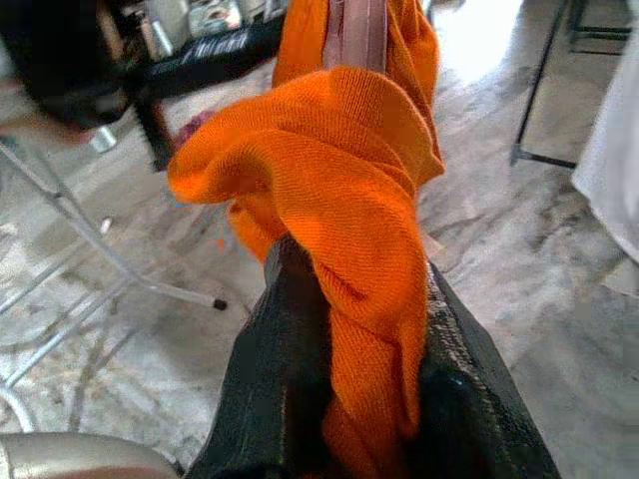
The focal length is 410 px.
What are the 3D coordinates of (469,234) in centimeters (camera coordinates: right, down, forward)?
(39.7, 0.3, 105.8)

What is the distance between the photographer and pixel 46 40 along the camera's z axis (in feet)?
0.361

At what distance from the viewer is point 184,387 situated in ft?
3.001

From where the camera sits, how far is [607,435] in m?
0.739

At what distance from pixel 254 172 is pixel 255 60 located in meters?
0.085

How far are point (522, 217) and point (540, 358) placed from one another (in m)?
0.390

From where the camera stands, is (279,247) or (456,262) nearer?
(279,247)

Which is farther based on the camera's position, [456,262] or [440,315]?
[456,262]

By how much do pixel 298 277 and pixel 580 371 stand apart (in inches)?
37.59

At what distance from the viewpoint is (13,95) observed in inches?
4.50

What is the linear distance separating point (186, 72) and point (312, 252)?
0.382ft

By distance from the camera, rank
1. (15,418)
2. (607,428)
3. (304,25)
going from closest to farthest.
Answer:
(304,25)
(607,428)
(15,418)

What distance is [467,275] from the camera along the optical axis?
3.195 ft

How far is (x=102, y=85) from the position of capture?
4.71 inches

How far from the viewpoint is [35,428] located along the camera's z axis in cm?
91.9

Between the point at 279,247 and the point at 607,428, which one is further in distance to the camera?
the point at 607,428

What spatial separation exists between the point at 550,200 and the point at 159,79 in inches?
45.76

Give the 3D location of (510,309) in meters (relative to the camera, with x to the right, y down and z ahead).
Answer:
(0.433, 0.174, 0.902)

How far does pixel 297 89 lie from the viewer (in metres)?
0.079

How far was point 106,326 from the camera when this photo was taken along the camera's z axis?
41.93 inches

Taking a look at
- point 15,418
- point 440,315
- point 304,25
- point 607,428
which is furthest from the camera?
point 15,418

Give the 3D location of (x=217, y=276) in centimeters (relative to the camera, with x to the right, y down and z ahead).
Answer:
(-28.0, 12.0, 109.7)

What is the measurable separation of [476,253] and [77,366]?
1.046m
